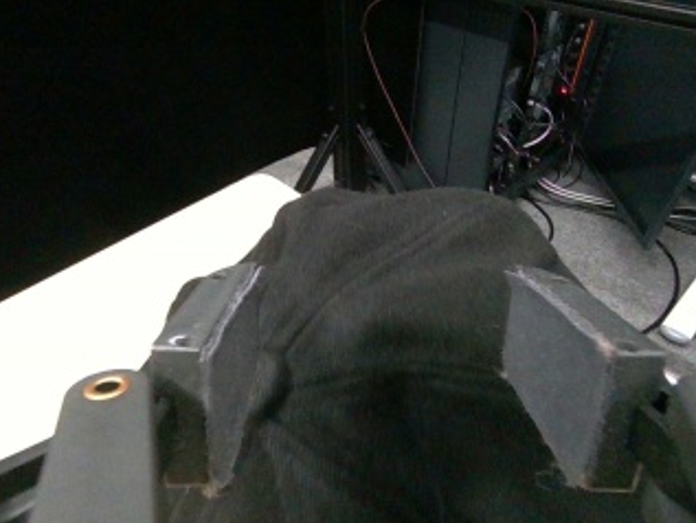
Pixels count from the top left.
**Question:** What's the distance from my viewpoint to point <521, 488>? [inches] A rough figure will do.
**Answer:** 5 in

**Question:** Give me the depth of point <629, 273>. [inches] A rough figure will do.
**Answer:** 54 in

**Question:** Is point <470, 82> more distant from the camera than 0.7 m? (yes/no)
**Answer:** yes

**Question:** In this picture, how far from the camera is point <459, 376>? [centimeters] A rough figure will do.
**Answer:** 13 cm

